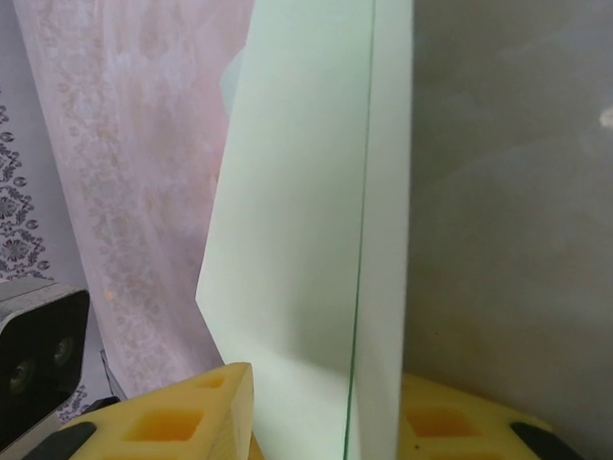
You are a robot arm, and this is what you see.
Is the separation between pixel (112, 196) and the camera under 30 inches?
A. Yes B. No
A
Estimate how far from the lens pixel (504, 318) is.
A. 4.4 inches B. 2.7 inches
B
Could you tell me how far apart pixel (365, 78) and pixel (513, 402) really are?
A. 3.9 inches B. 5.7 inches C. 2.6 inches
C
